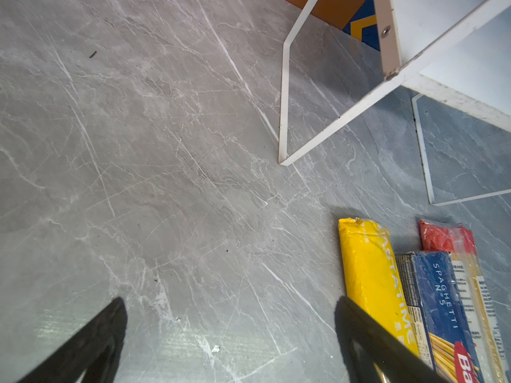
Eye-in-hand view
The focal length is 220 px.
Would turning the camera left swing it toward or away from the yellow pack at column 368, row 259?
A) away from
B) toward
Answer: A) away from
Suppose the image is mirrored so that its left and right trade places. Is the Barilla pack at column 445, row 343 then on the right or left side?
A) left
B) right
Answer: A) left
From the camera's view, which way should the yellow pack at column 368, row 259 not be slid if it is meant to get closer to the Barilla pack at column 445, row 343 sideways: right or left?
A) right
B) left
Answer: B) left
